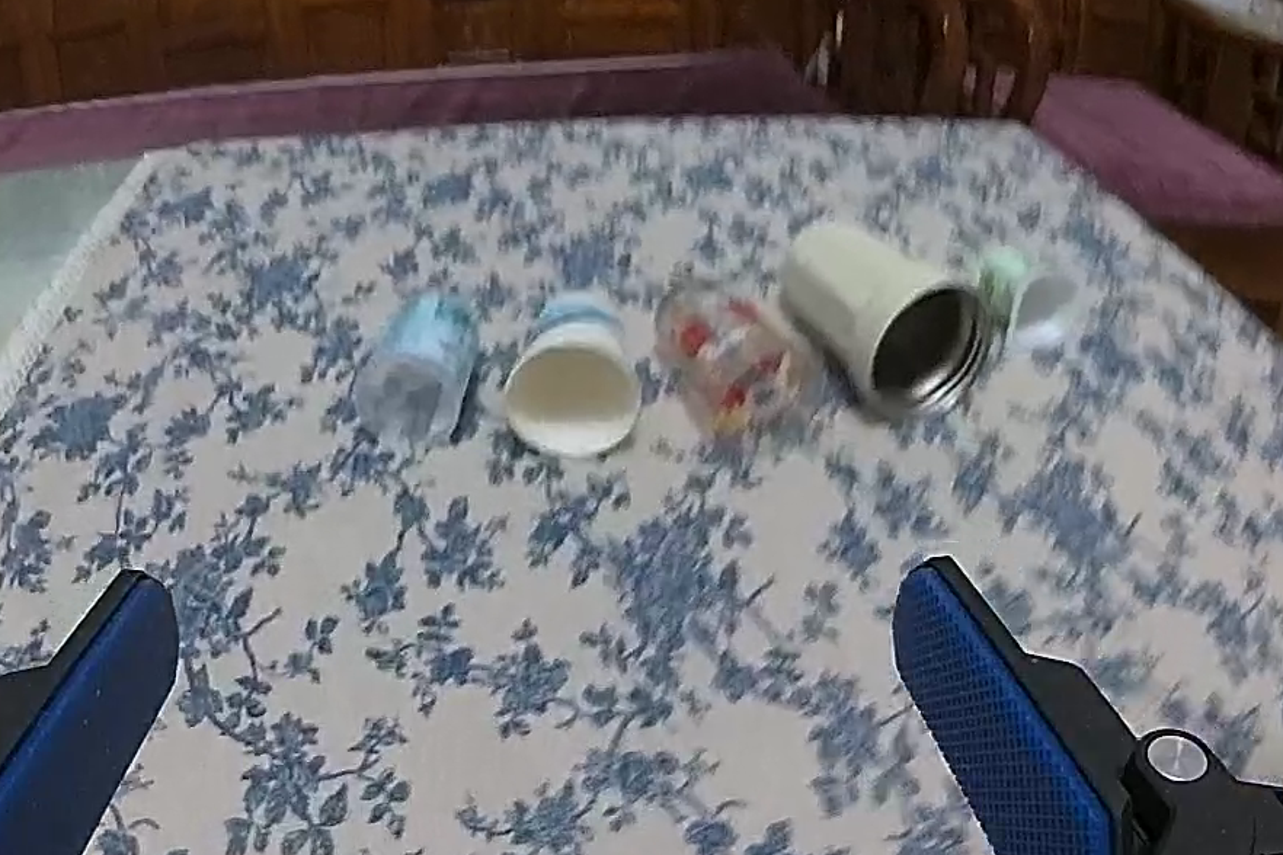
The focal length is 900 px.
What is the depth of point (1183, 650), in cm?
33.7
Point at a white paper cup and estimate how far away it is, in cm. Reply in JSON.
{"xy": [576, 391], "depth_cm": 47.3}
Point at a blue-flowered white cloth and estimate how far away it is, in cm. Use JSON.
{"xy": [527, 772], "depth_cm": 32.2}
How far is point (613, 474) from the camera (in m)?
0.473
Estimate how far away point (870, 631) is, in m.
0.375
